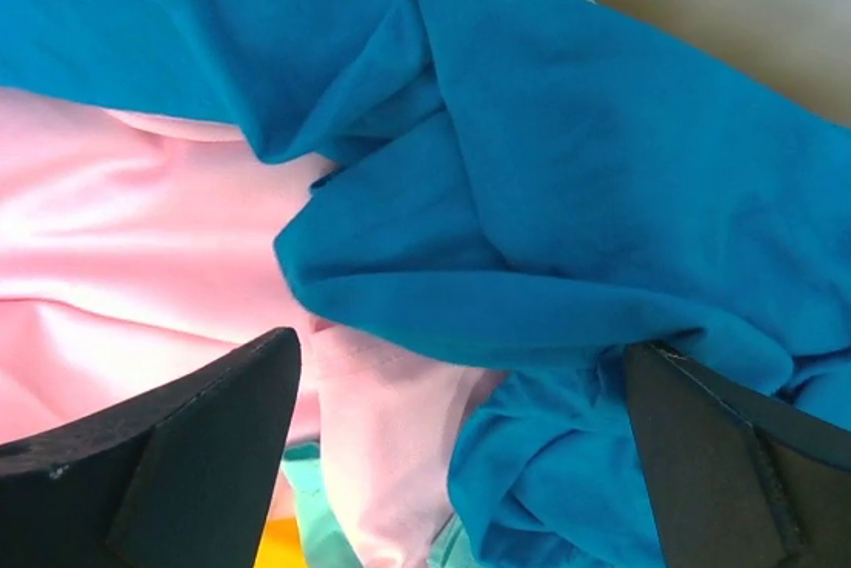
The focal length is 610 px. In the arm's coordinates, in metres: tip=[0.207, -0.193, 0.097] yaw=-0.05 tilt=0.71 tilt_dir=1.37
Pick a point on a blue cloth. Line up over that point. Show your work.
Blue cloth: at (565, 188)
Spot straight below the gripper: (460, 343)
Error right in the picture ≈ 0.024 m
Error up in the picture ≈ 0.037 m
Picture right, in the arm's axes = (cos(yaw), sin(yaw)) = (cos(-0.05), sin(-0.05)) = (0.999, -0.050)
Picture up, in the arm's axes = (-sin(yaw), cos(yaw)) = (0.050, 0.999)
Move = error right × picture right + error up × picture up = 0.024 × (0.999, -0.050) + 0.037 × (0.050, 0.999) = (0.026, 0.036) m
Target = tip + move = (0.207, -0.193) + (0.026, 0.036) = (0.233, -0.157) m
Length of the move = √(0.026² + 0.036²) = 0.044 m
Already lined up (within 0.02 m)? 0.044 ≥ 0.02, so no
